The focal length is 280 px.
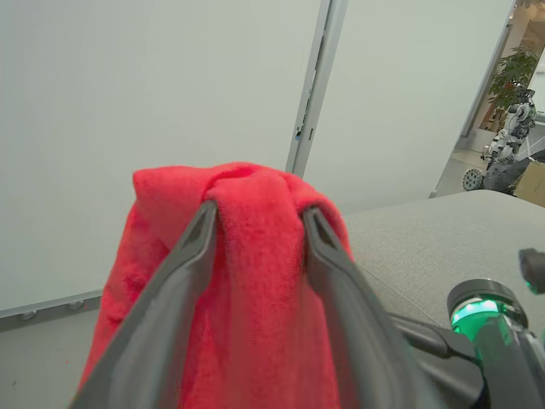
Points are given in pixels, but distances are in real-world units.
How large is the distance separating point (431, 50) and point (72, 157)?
113.0 cm

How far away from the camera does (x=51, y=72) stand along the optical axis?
1.343 ft

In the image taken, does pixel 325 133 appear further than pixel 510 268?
Yes

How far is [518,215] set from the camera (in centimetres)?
85.6

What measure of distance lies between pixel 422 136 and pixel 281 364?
1.278 m

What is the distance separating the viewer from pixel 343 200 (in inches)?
41.50

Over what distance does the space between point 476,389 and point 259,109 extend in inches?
25.70

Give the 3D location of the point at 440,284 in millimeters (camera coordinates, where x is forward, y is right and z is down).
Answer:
(477, 278, 132)

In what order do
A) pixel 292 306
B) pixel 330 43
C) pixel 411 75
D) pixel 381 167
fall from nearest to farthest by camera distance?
pixel 292 306, pixel 330 43, pixel 411 75, pixel 381 167

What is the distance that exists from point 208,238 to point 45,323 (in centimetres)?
78.3

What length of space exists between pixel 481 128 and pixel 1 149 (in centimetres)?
516.6

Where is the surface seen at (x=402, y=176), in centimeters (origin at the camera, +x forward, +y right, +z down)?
(122.2, 55.4, -11.9)

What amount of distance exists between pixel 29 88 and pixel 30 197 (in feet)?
0.649

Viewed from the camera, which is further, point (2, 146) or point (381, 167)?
point (381, 167)

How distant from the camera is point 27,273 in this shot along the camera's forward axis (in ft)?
1.715

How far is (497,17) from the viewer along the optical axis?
1.097 m

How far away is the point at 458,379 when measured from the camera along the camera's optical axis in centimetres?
12.6

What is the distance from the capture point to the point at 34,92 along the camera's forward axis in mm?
407

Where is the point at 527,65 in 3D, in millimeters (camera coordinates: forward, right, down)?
(3360, 3083, -1680)

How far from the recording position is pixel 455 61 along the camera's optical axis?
1.062 metres

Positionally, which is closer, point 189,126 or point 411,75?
point 189,126

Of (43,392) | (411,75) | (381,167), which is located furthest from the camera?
(381,167)

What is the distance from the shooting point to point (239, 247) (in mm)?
96
